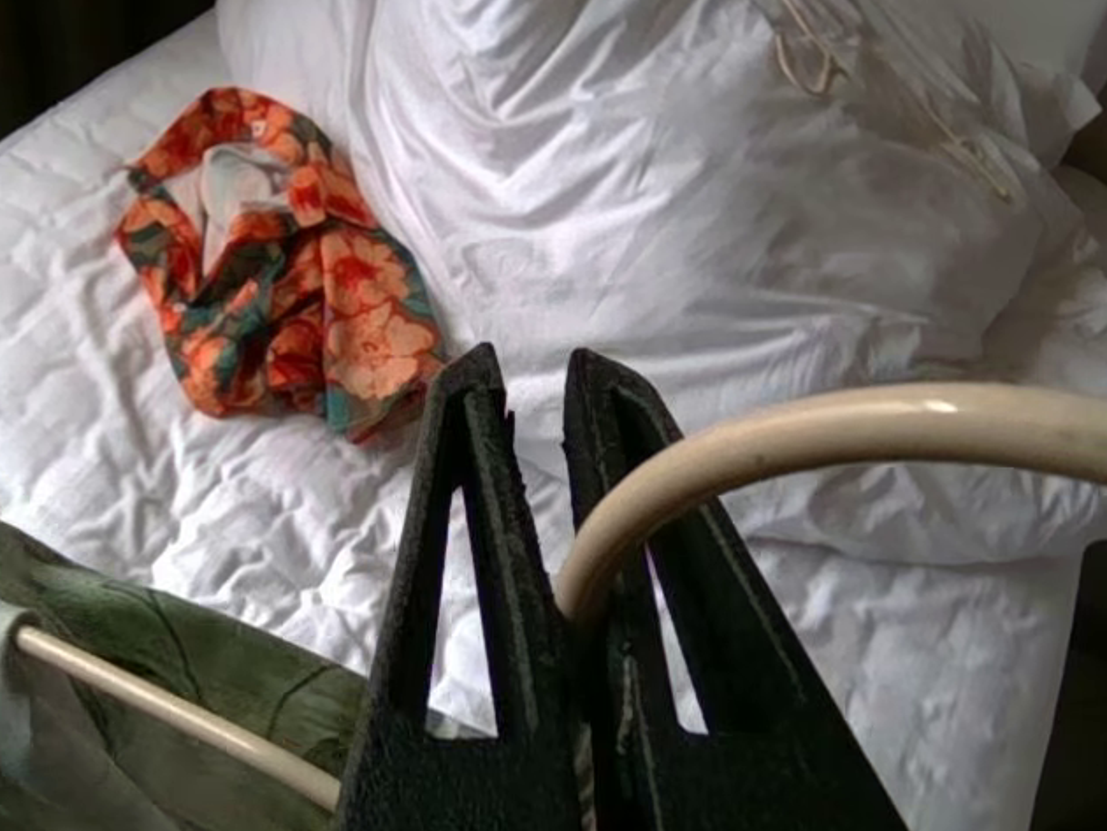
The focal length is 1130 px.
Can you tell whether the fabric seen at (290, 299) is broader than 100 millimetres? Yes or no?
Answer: Yes
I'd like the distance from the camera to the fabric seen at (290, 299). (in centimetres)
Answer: 100.1
